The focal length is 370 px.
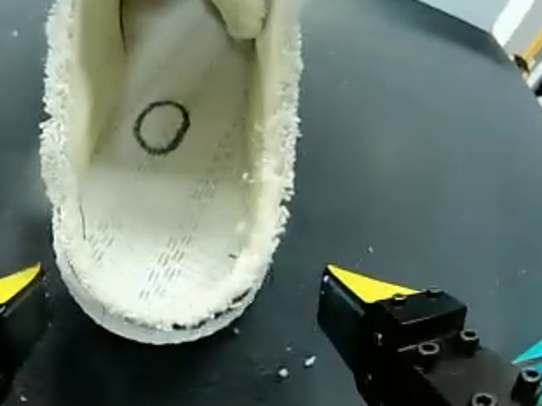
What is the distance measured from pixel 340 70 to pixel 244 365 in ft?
0.638

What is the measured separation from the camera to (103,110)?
0.135 meters

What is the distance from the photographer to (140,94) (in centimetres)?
15.5

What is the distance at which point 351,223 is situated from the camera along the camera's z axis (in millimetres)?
179

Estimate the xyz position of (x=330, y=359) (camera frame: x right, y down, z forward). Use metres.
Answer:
(0.027, 0.065, 0.143)

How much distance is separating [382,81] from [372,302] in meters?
0.206

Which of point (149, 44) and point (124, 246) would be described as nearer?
point (124, 246)

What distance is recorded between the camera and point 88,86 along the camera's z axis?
0.363 feet

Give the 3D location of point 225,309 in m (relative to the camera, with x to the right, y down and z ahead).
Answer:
(-0.011, 0.027, 0.092)

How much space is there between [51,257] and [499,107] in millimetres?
393

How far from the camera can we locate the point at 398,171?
21.0cm

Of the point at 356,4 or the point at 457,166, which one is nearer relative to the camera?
the point at 457,166

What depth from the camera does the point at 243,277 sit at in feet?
0.312

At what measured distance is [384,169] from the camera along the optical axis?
20.6 centimetres

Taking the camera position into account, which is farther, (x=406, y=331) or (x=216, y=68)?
(x=216, y=68)

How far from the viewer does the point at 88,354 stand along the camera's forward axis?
11.0 cm

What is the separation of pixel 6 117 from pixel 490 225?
0.293 m

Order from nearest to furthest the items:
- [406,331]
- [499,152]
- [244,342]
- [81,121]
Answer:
[406,331]
[81,121]
[244,342]
[499,152]

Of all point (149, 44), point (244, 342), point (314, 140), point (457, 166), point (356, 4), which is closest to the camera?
point (244, 342)

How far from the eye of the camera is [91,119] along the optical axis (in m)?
0.120

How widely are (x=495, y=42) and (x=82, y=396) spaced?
596mm

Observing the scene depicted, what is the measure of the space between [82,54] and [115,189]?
51 mm

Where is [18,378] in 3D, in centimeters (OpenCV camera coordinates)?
(-8.1, 6.6, 9.5)
